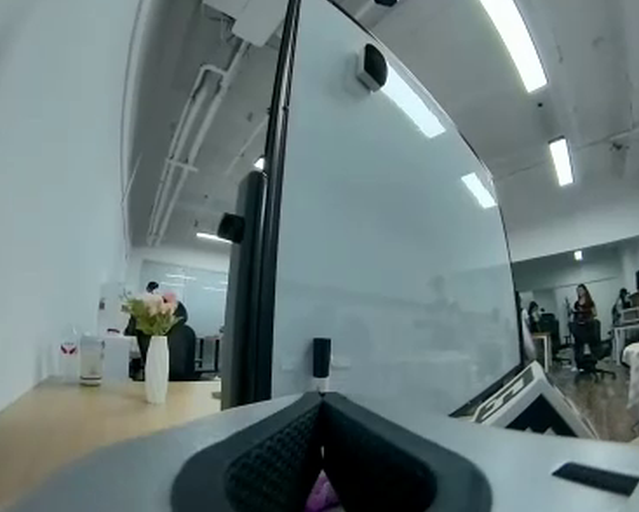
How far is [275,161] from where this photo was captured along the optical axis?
276 millimetres

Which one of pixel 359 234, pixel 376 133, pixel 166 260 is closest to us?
pixel 359 234

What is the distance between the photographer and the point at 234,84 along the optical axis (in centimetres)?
250.9

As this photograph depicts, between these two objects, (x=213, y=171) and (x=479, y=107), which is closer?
(x=479, y=107)

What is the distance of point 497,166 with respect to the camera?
363.7 centimetres

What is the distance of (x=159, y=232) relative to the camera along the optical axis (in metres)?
3.816

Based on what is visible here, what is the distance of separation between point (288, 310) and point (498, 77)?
330.8 centimetres

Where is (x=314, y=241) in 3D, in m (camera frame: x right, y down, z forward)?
(-0.006, -0.017, 0.292)

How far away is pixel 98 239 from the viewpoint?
151.1 centimetres

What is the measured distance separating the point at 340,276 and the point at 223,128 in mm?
3574

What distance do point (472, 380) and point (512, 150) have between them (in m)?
4.090

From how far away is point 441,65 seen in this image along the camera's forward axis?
2158 mm

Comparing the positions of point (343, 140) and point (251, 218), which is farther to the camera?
point (343, 140)

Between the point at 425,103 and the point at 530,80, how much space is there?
1884mm

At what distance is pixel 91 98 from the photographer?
671mm

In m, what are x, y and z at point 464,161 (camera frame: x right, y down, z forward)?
(0.501, -0.332, 0.824)

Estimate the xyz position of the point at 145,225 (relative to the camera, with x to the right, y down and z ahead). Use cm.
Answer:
(-280.8, -50.5, 377.8)

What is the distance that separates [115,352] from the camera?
154.8 cm

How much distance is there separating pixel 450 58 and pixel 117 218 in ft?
11.905

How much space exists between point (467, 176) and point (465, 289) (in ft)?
1.436

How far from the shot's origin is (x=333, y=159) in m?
0.343

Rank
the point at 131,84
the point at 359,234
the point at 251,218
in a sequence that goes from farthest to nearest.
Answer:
the point at 131,84, the point at 359,234, the point at 251,218

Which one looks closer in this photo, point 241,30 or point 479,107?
point 241,30
